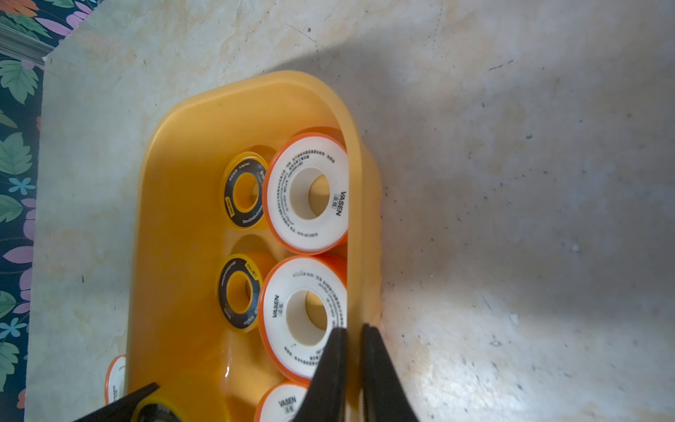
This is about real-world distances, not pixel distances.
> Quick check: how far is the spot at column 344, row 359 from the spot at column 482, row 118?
The actual distance between the spot at column 344, row 359 and the spot at column 482, row 118 is close to 0.134 m.
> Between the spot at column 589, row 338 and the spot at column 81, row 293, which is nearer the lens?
Of the spot at column 81, row 293 and the spot at column 589, row 338, nearest the camera position is the spot at column 589, row 338.
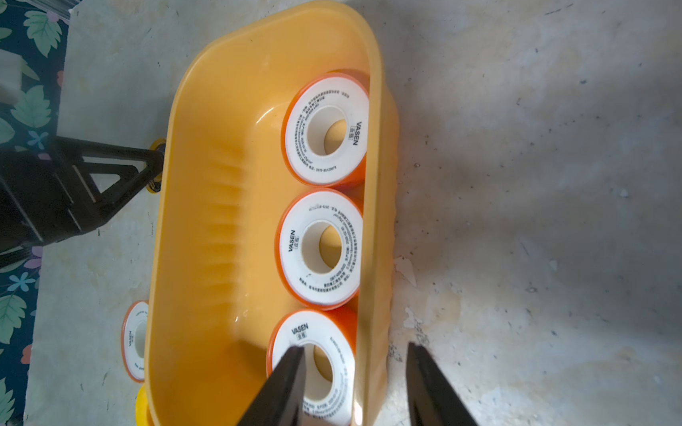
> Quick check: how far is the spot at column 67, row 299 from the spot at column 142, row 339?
The actual distance between the spot at column 67, row 299 and the spot at column 142, row 339 is close to 0.258 m.
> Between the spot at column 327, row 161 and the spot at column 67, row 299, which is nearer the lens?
Of the spot at column 67, row 299 and the spot at column 327, row 161, nearest the camera position is the spot at column 327, row 161.
